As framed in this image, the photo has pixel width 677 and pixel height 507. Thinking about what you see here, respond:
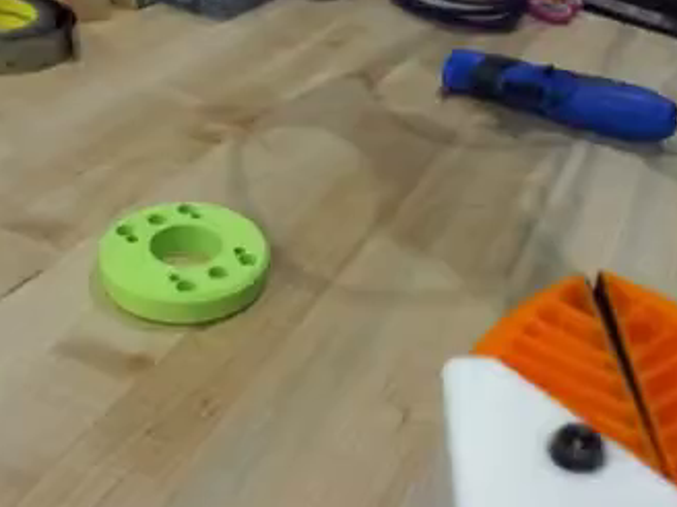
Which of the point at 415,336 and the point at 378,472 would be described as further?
the point at 415,336

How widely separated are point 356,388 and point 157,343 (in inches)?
3.99

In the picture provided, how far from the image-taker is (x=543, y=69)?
0.634 m

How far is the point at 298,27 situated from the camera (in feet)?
2.415

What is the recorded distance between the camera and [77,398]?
13.83 inches

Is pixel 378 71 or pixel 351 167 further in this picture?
pixel 378 71

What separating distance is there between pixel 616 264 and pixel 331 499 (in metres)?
0.266

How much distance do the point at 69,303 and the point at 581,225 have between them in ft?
1.090

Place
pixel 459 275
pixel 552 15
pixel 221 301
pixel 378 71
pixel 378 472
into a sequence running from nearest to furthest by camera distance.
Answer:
pixel 378 472, pixel 221 301, pixel 459 275, pixel 378 71, pixel 552 15

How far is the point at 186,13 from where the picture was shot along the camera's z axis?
2.382 ft

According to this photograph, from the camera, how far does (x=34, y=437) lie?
33.3 centimetres

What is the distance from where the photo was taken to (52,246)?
435 mm

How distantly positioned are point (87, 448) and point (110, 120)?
289 mm

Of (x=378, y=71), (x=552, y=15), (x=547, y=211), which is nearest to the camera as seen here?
(x=547, y=211)

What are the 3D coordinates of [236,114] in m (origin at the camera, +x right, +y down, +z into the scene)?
(-0.076, -0.106, 0.584)

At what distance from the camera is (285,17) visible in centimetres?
75.6

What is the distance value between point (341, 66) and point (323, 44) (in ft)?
0.156

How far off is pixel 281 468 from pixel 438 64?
485 mm

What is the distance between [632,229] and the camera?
520 millimetres

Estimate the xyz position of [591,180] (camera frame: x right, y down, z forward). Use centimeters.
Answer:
(19.7, -5.7, 57.0)

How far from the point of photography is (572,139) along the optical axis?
2.041ft

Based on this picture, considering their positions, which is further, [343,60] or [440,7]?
[440,7]

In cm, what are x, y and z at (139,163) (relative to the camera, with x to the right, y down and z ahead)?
(-13.0, -5.9, 51.3)
